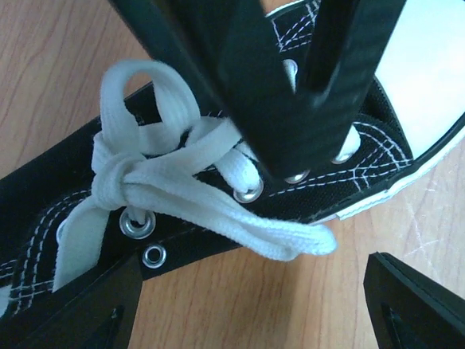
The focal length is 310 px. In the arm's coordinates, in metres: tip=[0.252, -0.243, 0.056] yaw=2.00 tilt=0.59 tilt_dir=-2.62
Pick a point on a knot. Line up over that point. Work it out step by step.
Knot: at (107, 183)
Where the gripper would land: (258, 251)
Offset right in the picture: about -0.037 m
Offset up in the picture: about 0.026 m
Picture right, in the arm's axes = (cos(yaw), sin(yaw)) = (cos(2.00), sin(2.00)) = (-0.416, 0.909)
Picture up, in the arm's axes = (-sin(yaw), cos(yaw)) = (-0.909, -0.416)
Move = offset right * picture right + offset up * picture up = -0.037 * (-0.416, 0.909) + 0.026 * (-0.909, -0.416) = (-0.008, -0.044) m
Target = tip + move = (0.252, -0.243) + (-0.008, -0.044) = (0.244, -0.287) m
Distance to move = sqrt((-0.008)^2 + (-0.044)^2) = 0.045 m
Lined up already (within 0.02 m)? 0.045 >= 0.02, so no
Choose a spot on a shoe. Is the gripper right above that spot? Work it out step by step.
Shoe: at (201, 201)
Where the gripper would land: (258, 251)
Offset right in the picture: about -0.013 m
Offset up in the picture: about 0.021 m
Picture right, in the arm's axes = (cos(yaw), sin(yaw)) = (cos(2.00), sin(2.00)) = (-0.416, 0.909)
Picture up, in the arm's axes = (-sin(yaw), cos(yaw)) = (-0.909, -0.416)
Move = offset right * picture right + offset up * picture up = -0.013 * (-0.416, 0.909) + 0.021 * (-0.909, -0.416) = (-0.014, -0.021) m
Target = tip + move = (0.252, -0.243) + (-0.014, -0.021) = (0.238, -0.264) m
Distance to move = sqrt((-0.014)^2 + (-0.021)^2) = 0.025 m
Lined up (within 0.02 m)? 0.025 >= 0.02, so no
